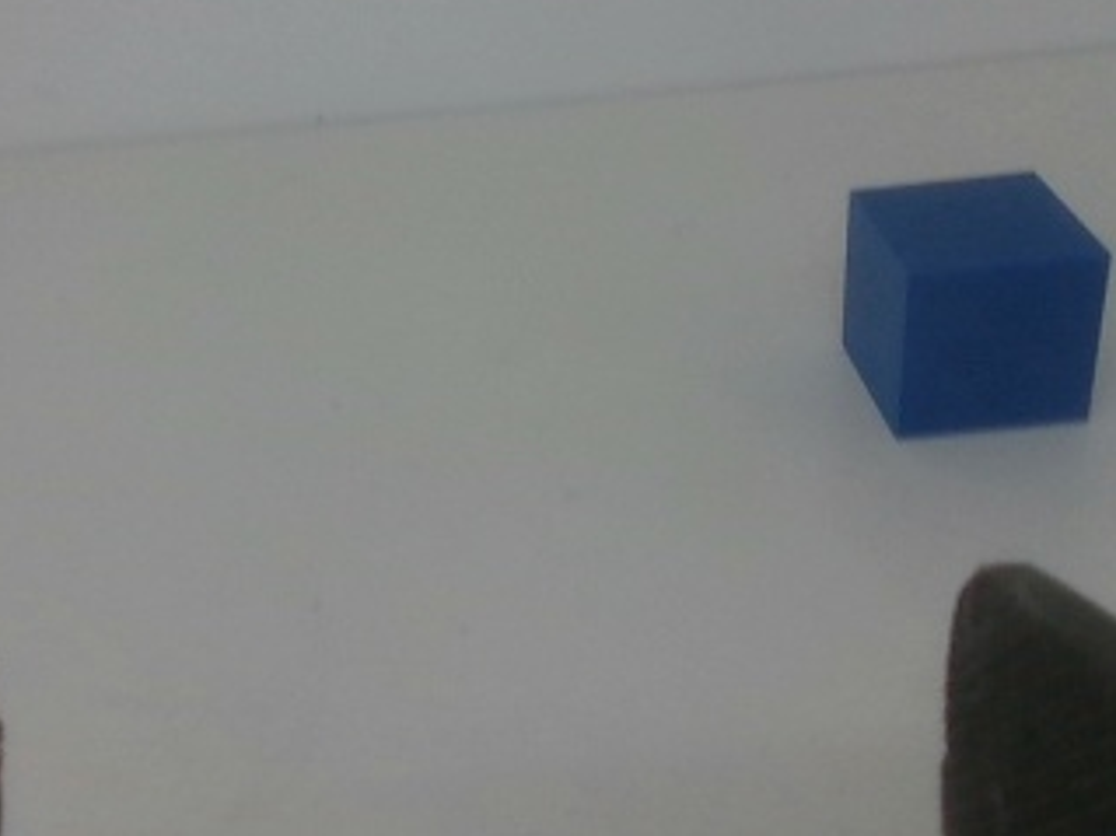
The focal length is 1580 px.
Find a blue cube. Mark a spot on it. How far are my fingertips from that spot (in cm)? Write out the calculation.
Where the fingertips would meet: pixel (497, 686), depth ≈ 11.9 cm
Blue cube: pixel (977, 299), depth ≈ 38.2 cm
Forward = object depth - fingertip depth = 38.2 - 11.9 = 26.3 cm
Right of the fingertips ≈ 12.4 cm
Down from the fingertips ≈ -3.0 cm
Total distance = √(forward² + right² + down²) = √(26.3² + 12.4² + (-3.0)²) = 29.2 cm
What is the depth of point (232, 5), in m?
0.606
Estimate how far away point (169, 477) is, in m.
0.424
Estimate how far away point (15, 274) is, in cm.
54.1
